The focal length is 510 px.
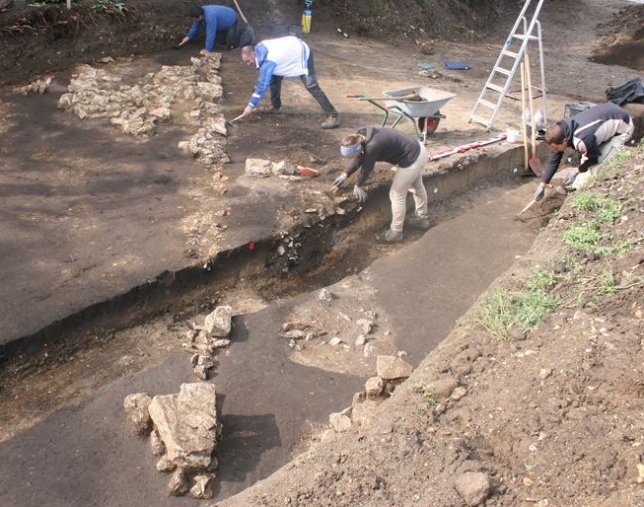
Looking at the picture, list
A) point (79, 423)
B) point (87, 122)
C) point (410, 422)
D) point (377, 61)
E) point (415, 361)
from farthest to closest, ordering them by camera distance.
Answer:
point (377, 61)
point (87, 122)
point (415, 361)
point (79, 423)
point (410, 422)

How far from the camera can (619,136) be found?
6287 mm

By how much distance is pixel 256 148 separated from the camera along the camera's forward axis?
758 centimetres

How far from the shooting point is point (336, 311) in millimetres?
5239

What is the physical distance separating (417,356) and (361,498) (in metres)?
2.06

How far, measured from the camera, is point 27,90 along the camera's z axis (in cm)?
864

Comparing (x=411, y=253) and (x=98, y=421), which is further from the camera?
(x=411, y=253)

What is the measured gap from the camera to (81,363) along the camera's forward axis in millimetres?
4659

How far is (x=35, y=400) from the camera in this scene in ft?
14.2

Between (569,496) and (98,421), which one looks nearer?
(569,496)

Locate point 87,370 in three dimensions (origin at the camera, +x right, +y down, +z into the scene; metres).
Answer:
(-2.10, 1.04, 4.62)

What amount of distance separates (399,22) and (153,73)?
7.98 meters

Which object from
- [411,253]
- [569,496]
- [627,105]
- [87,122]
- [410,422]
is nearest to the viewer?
[569,496]

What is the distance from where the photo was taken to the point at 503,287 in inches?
175

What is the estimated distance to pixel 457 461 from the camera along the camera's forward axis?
114 inches

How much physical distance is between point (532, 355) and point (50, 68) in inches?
381

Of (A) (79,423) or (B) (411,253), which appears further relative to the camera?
(B) (411,253)

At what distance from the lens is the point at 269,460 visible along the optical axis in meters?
3.75

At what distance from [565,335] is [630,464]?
1111 mm

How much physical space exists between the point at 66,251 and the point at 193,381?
2.17 metres

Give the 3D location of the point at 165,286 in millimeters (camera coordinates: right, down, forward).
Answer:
(-1582, 333, 5181)

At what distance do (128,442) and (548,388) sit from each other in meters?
2.94

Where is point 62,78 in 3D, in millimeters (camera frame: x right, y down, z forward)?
(-4659, -3152, 9221)
